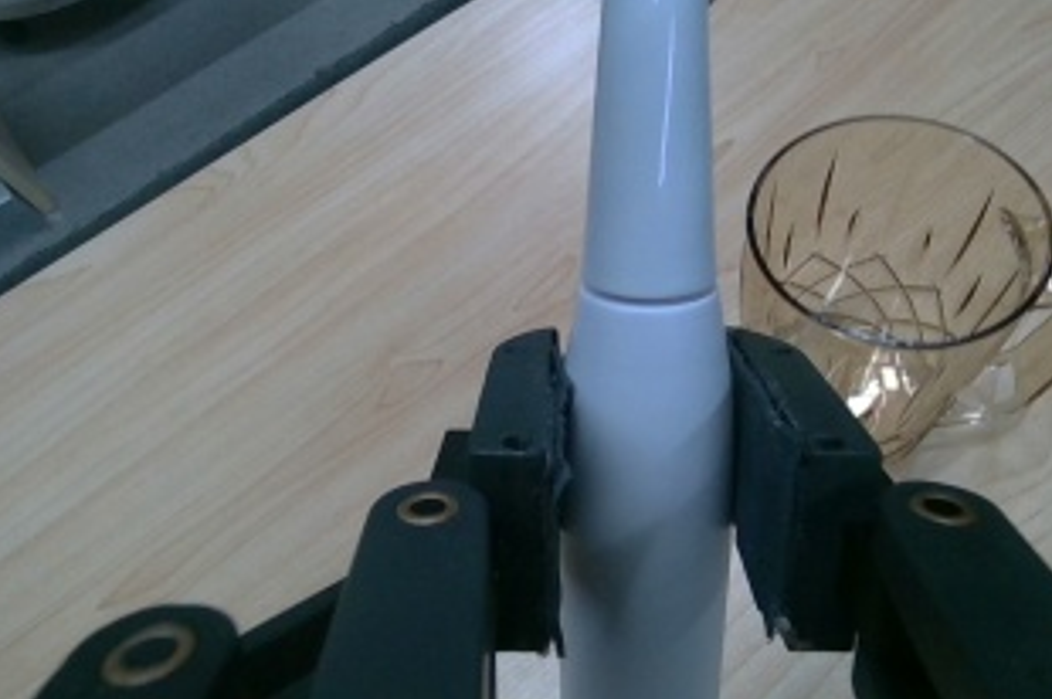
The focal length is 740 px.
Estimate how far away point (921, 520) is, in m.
0.07
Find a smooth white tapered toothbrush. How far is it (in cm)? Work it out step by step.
Location: (646, 368)
Opposite edges: (568, 348), (728, 351)
Apparent size = √((728 − 568)² + (351 − 348)²) = 160 px
Actual size ≈ 2.0 cm
Distance = focal length × actual size / apparent size = 740 × 2.0 / 160 = 9.2 cm
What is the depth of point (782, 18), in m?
0.39
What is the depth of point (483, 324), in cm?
31.5
